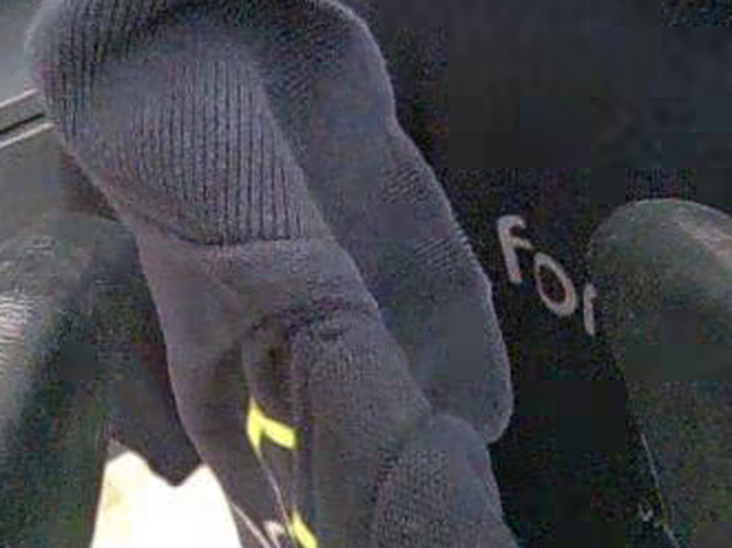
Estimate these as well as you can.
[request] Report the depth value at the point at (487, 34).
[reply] 26.2 centimetres
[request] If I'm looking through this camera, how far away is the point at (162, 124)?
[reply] 10.7 centimetres
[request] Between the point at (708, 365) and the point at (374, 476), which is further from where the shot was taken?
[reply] The point at (374, 476)
